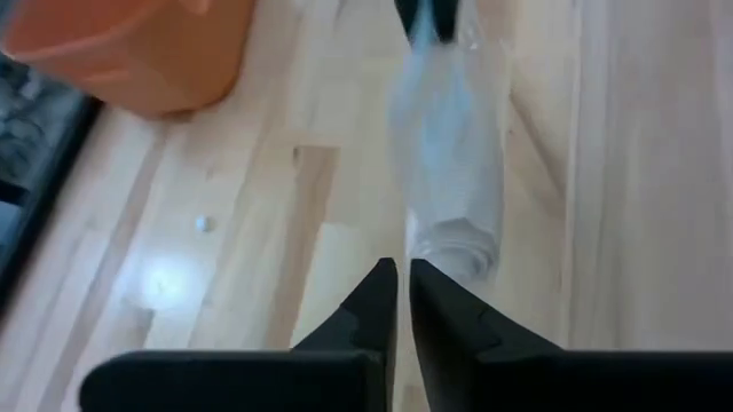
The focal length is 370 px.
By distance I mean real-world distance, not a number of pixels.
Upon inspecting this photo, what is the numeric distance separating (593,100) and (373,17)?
22.6 centimetres

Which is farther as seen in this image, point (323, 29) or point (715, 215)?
point (323, 29)

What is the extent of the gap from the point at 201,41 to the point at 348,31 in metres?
0.145

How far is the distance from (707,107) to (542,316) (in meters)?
0.192

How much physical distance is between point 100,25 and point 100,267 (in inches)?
10.98

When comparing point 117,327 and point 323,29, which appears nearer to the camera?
point 117,327

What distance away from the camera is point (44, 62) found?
318 mm

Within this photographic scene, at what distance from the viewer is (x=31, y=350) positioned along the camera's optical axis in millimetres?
355

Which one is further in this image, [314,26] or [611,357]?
[314,26]

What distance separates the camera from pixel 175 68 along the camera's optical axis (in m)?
0.341

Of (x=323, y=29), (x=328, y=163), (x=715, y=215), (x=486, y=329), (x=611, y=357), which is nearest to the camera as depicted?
(x=611, y=357)

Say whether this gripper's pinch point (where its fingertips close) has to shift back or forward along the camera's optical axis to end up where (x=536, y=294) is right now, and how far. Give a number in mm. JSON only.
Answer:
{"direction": "forward", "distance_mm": 141}

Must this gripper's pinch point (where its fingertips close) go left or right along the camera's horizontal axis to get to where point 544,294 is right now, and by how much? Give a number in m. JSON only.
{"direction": "right", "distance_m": 0.108}

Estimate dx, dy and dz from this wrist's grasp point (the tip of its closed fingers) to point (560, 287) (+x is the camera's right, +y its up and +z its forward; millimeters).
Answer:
(118, -34, 138)

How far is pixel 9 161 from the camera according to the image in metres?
1.786

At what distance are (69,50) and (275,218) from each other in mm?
214

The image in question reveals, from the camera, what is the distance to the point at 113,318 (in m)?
0.342

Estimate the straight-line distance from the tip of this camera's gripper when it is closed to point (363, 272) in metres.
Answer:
0.184

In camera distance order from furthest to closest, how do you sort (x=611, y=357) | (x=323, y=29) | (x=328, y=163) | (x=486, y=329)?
(x=323, y=29) → (x=328, y=163) → (x=486, y=329) → (x=611, y=357)

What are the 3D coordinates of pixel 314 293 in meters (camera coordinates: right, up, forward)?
(-0.044, -0.067, 0.296)

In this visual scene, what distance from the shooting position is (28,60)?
1.039 feet

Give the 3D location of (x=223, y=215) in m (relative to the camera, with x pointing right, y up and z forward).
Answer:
(-0.137, -0.006, 0.348)

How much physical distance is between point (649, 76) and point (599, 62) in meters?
0.037

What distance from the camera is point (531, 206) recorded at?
27.2cm

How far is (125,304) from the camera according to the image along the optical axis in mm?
344

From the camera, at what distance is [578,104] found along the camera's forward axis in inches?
11.36

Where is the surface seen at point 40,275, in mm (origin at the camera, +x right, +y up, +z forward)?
(-348, -70, 388)
